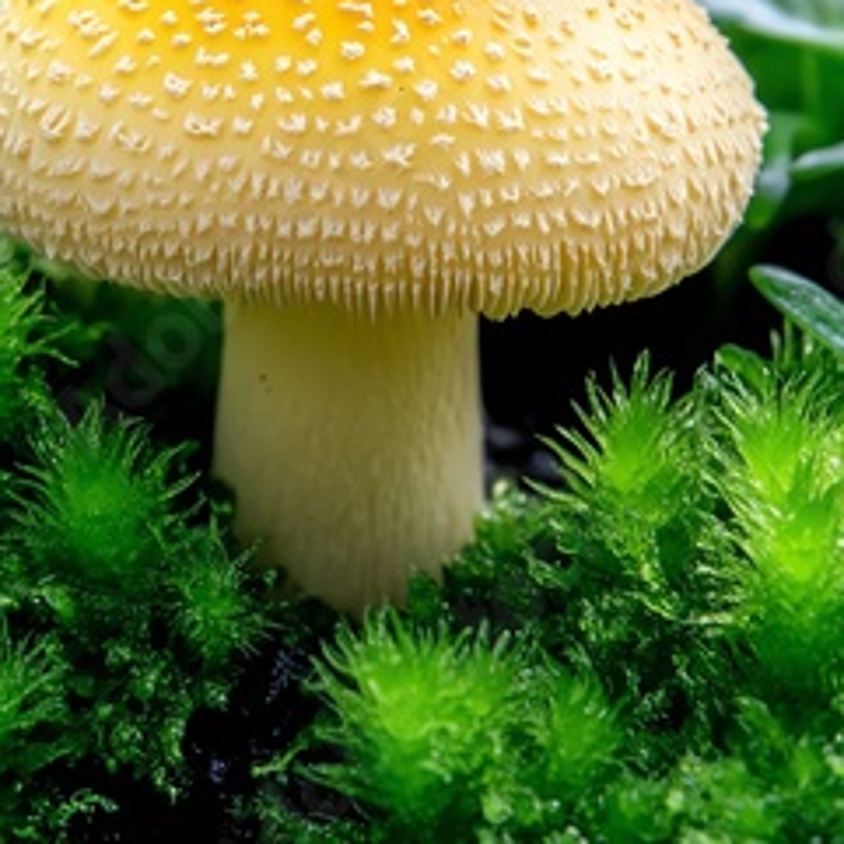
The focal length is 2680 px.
[request] the camera and the mushroom stem seen at column 351, row 443 more than 0.4 m apart? Return a boolean.
[reply] false
[request] Say how far point column 57, row 288 is from the mushroom seen at column 358, row 155. Use m. Digits only.
[reply] 0.049
[request] Depth to the mushroom, please. Use m. Digits only.
[reply] 0.182
[request] Which lies at the greater depth: point column 57, row 288 or point column 362, row 222?
[reply] point column 57, row 288
